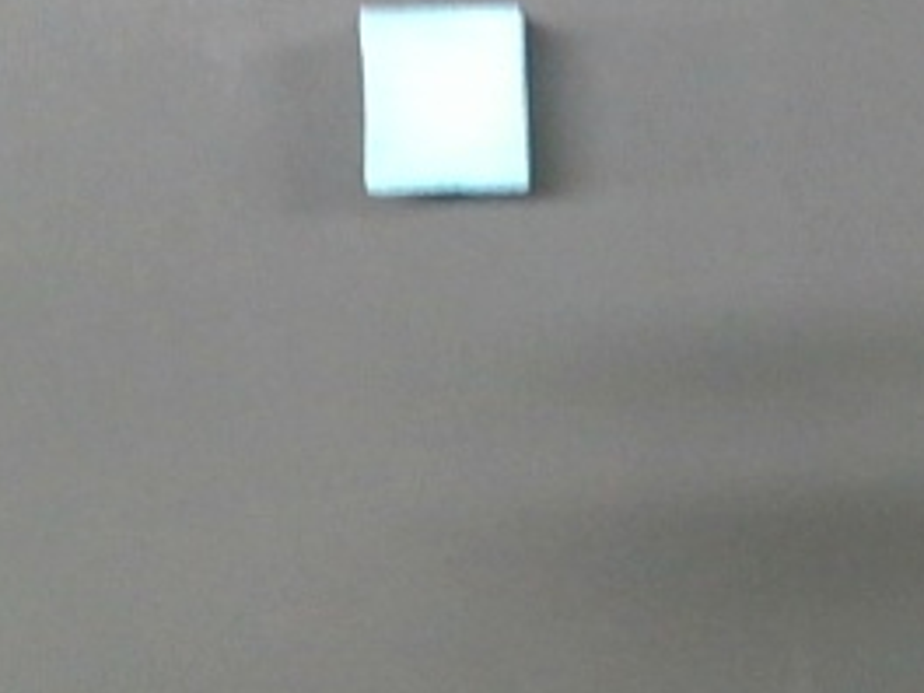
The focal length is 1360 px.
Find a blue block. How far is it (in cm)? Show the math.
Location: (446, 99)
Opposite edges: (448, 6), (453, 199)
Size in the image = √((453 - 448)² + (199 - 6)²) = 193 px
Actual size ≈ 6.8 cm
Depth = focal length · actual size / size in the image = 1360 · 6.8 / 193 = 47.9 cm
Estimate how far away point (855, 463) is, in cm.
55.7
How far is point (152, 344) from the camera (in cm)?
55.1
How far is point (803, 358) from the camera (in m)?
0.550
